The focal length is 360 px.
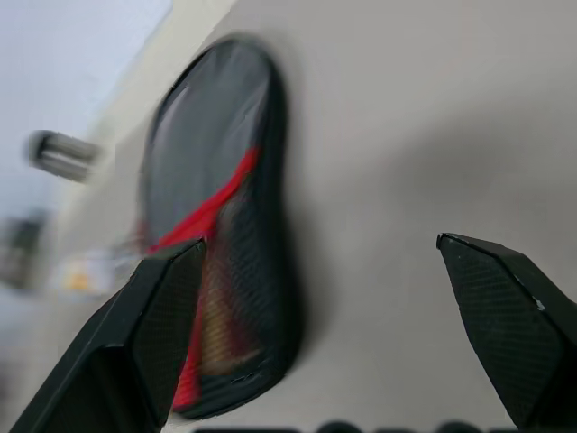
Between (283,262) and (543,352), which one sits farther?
(283,262)

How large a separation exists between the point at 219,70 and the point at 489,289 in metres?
0.285

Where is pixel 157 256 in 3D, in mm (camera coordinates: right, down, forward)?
(-29, 9, 82)

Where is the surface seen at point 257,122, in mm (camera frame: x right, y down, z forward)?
(-18, -63, 239)

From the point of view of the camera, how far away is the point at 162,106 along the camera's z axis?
1.253 ft

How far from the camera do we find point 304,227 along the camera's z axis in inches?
7.82

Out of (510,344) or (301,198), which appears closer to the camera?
(510,344)

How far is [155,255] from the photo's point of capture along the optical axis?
83mm

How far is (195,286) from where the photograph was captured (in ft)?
0.309

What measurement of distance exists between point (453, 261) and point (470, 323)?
17 mm

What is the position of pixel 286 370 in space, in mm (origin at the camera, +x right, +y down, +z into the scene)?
(1, 81, 186)

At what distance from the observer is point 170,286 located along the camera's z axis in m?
0.075

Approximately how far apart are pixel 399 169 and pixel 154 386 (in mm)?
131

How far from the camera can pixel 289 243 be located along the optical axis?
203 millimetres

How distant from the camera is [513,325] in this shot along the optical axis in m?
0.071

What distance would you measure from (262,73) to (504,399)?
9.22 inches

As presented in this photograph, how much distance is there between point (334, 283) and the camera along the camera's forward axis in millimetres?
178

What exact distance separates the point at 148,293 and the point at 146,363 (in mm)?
12

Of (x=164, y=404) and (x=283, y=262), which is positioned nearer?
(x=164, y=404)

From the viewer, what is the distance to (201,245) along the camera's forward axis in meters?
0.103
